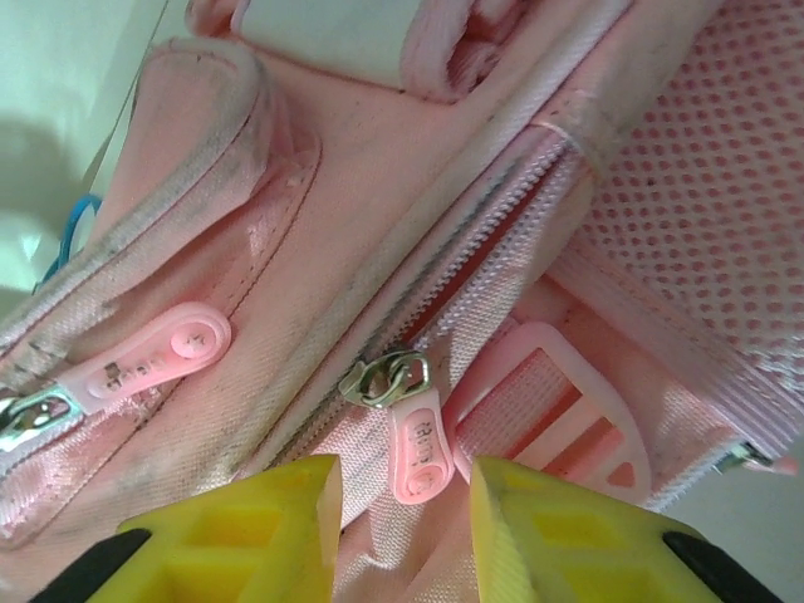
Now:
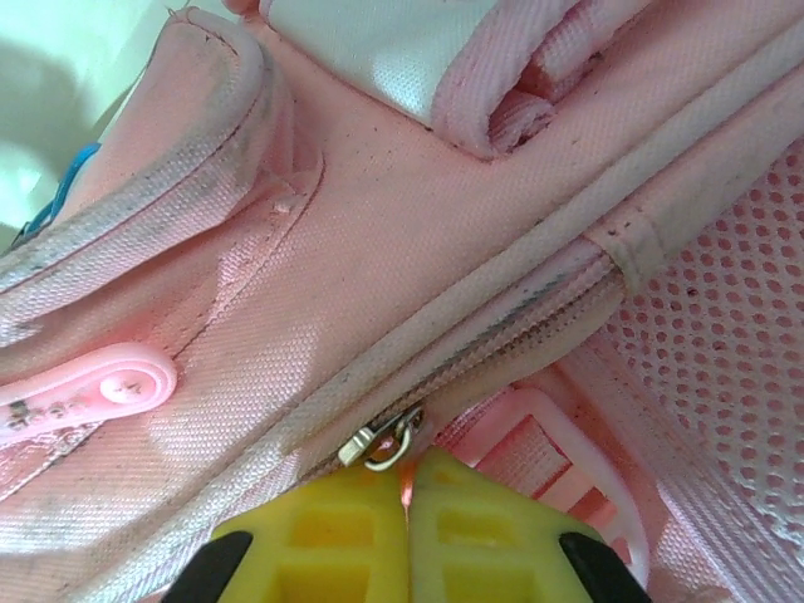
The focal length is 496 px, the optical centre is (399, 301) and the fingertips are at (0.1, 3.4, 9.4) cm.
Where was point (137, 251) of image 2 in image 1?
[187, 230]
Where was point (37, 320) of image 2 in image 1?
[116, 300]
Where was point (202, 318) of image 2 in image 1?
[244, 284]
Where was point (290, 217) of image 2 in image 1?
[303, 188]
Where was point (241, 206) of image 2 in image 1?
[261, 185]
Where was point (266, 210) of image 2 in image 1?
[282, 186]
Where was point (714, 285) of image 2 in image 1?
[669, 172]
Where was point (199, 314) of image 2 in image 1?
[241, 281]
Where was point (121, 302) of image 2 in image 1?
[178, 278]
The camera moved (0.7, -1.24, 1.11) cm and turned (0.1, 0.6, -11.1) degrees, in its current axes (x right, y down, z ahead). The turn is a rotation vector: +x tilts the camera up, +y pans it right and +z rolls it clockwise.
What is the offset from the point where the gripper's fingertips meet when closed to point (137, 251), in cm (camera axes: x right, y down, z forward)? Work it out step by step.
Same point in image 1: (187, 230)
Lens distortion: small
With the camera's turn undone = (187, 230) rotated by (-0.1, -0.6, 11.1) degrees = (199, 190)
Shift in x = 199 − 137 = 62 px
Pixels from centre = 199 − 399 = -200 px
Depth = (focal length × move right − pixels from centre × move ahead) / shift = (496 × 0.7 − (-200) × 1.11) / 62 = (347.2 − (-222)) / 62 = 569.2 / 62 = 9.2 cm
Right of the camera = (x − centre x) × depth / focal length = (137 − 399) × 9.2 / 496 = -4.9 cm
Down from the camera = (y − centre y) × depth / focal length = (251 − 301) × 9.2 / 496 = -0.9 cm
From the fingertips = (right, down, depth) − fingertips = (-4.9, -0.9, 9.2) − (0.1, 3.4, 9.4) = (-5.0, -4.3, -0.2) cm
Between the fingers? no
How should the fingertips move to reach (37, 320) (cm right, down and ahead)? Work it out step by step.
Same point in image 1: (116, 300)
Lens distortion: small
With the camera's turn undone = (116, 300) rotated by (-0.1, -0.6, 11.1) degrees = (115, 246)
Shift in x = 115 − 37 = 78 px
Pixels from centre = 115 − 399 = -284 px
Depth = (focal length × move right − pixels from centre × move ahead) / shift = (496 × 0.7 − (-284) × 1.11) / 78 = (347.2 − (-315.24)) / 78 = 662.44 / 78 = 8.5 cm
Right of the camera = (x − centre x) × depth / focal length = (37 − 399) × 8.5 / 496 = -6.2 cm
Down from the camera = (y − centre y) × depth / focal length = (320 − 301) × 8.5 / 496 = 0.3 cm
From the fingertips = (right, down, depth) − fingertips = (-6.2, 0.3, 8.5) − (0.1, 3.4, 9.4) = (-6.3, -3.1, -0.9) cm
Between the fingers? no
